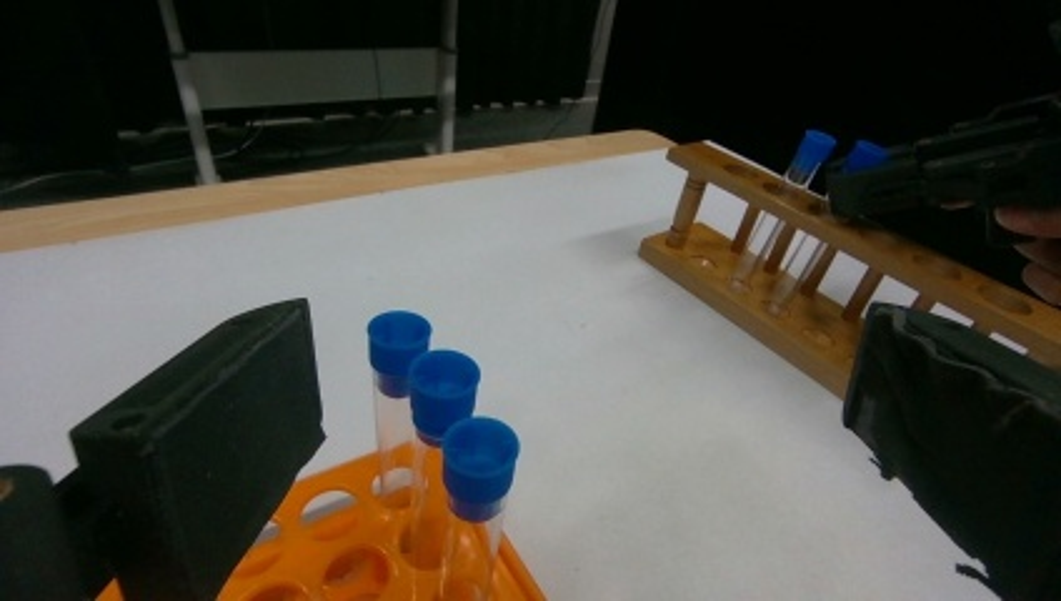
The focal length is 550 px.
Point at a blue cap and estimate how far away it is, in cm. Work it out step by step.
Pixel: (481, 444)
Edges: (481, 416), (481, 519)
Span in pixels = 519 − 416 = 103 px
Real span ≈ 2.2 cm
Distance from the camera = focal length × real span ÷ span in pixels = 550 × 2.2 ÷ 103 = 11.7 cm
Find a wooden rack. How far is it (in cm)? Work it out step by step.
Pixel: (812, 331)
Edges: (809, 374), (878, 229)
Span in pixels = √((878 − 809)² + (374 − 229)²) = 161 px
Real span ≈ 9.0 cm
Distance from the camera = focal length × real span ÷ span in pixels = 550 × 9.0 ÷ 161 = 30.7 cm
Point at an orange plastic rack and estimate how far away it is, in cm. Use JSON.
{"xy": [326, 554], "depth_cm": 15.6}
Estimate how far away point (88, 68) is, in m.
1.237
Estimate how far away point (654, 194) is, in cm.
50.1
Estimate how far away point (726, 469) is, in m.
0.260
